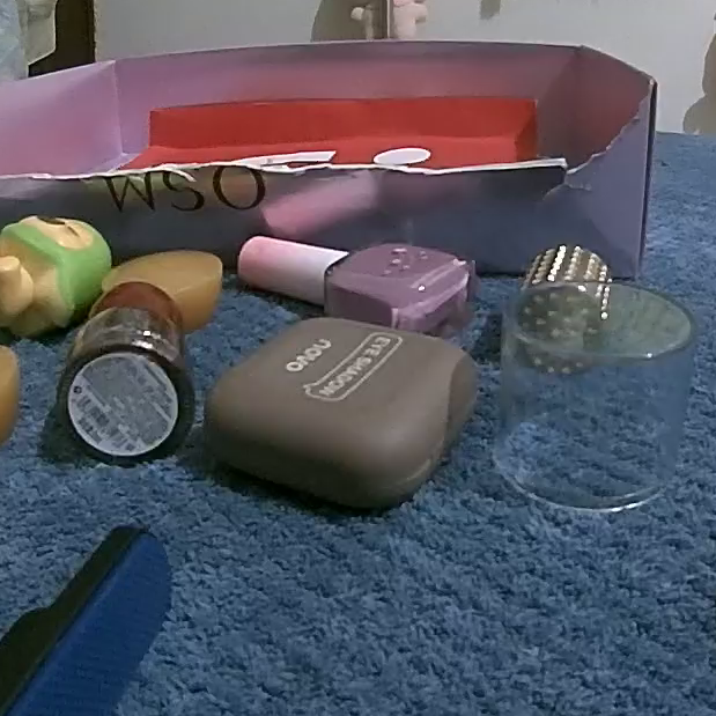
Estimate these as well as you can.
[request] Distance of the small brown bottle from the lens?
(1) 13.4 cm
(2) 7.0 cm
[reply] 1
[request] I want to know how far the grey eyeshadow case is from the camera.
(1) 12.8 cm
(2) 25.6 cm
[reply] 1
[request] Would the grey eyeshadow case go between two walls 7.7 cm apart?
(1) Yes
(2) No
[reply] 1
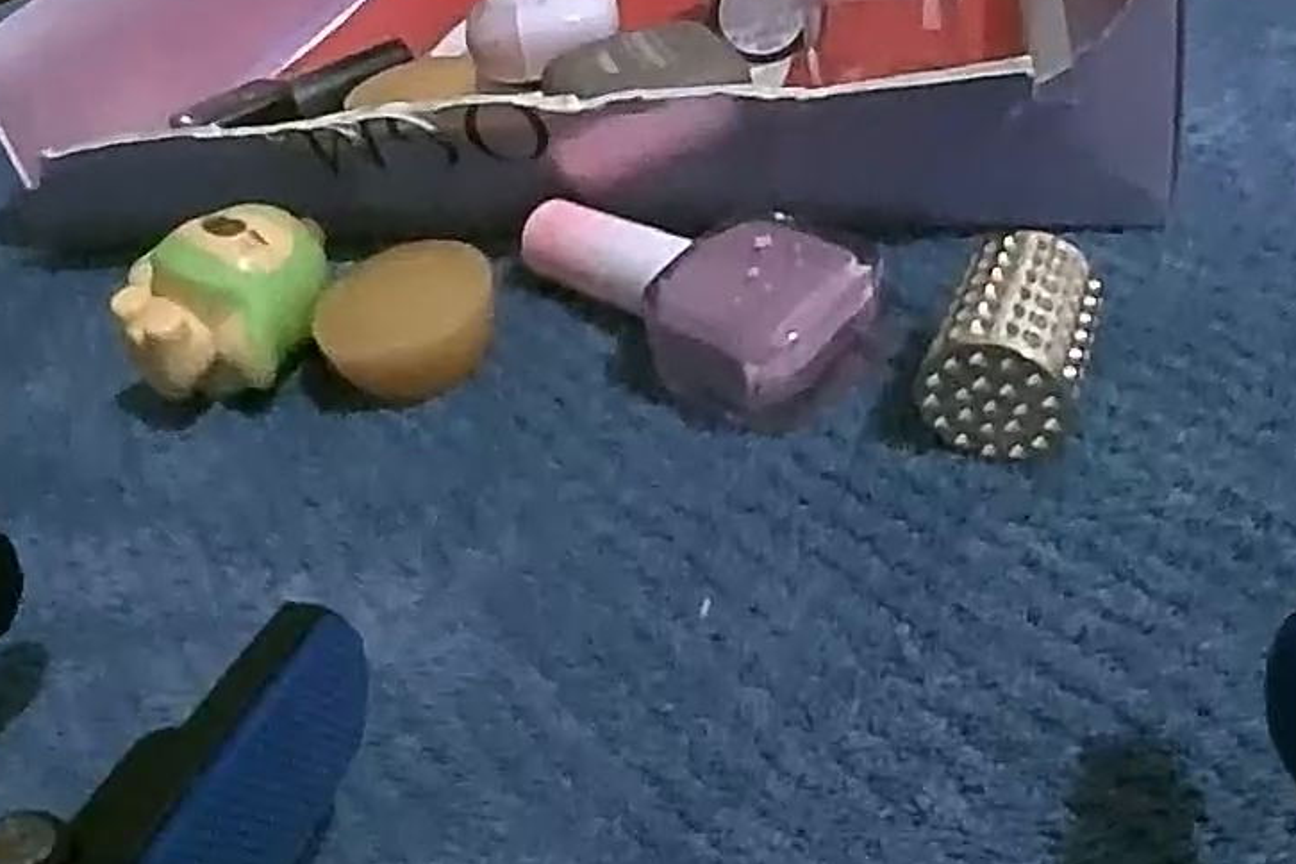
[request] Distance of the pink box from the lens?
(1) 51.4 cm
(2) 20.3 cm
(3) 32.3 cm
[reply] 2
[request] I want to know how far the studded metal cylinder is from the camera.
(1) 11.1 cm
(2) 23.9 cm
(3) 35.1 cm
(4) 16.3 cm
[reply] 4
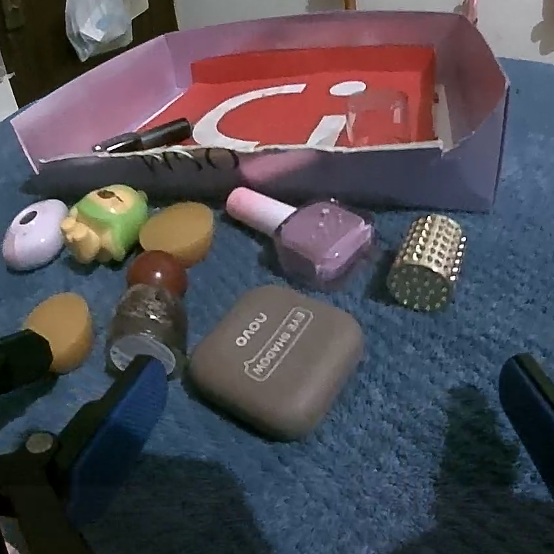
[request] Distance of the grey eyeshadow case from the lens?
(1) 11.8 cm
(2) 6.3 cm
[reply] 1
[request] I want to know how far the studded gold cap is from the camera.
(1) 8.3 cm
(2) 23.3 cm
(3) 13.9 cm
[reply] 3
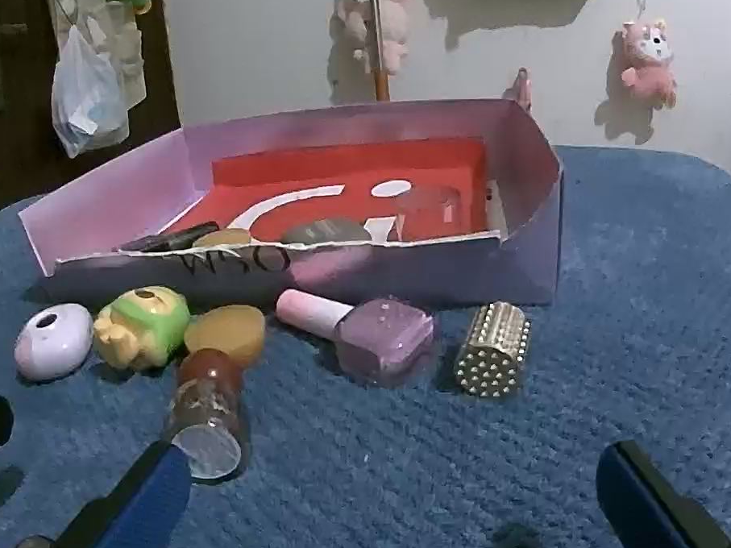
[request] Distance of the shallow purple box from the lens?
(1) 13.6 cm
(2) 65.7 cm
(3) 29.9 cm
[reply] 3
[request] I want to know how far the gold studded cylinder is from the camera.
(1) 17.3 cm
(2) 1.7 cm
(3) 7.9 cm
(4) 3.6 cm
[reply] 1
